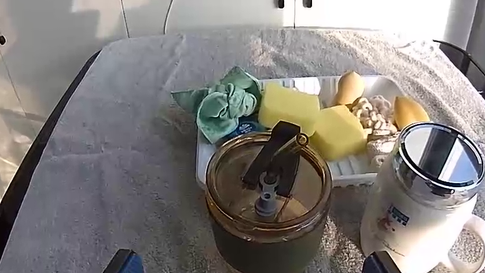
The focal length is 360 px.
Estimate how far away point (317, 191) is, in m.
0.242
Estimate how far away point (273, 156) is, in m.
0.255
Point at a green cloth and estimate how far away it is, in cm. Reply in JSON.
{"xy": [216, 105], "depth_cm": 37.4}
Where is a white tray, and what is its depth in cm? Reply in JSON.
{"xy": [355, 170], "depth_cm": 39.1}
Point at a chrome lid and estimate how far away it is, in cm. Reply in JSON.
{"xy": [438, 165], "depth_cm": 23.0}
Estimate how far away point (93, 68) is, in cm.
60.2
